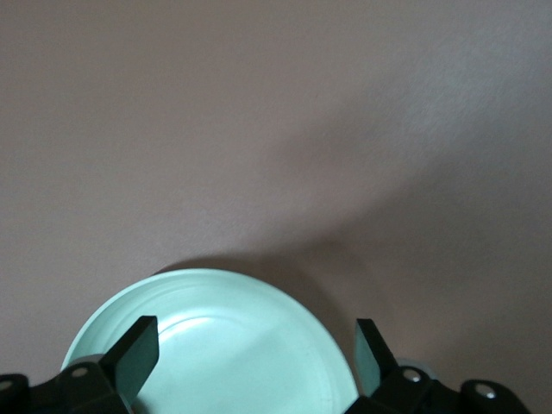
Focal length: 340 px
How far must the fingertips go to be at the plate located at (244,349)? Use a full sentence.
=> The separation between the fingertips and the plate located at (244,349) measures 0.073 m.
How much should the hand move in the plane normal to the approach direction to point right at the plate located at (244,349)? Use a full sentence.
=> The in-plane displacement from the gripper axis to the plate located at (244,349) amounts to 0.013 m to the left and 0.038 m down.
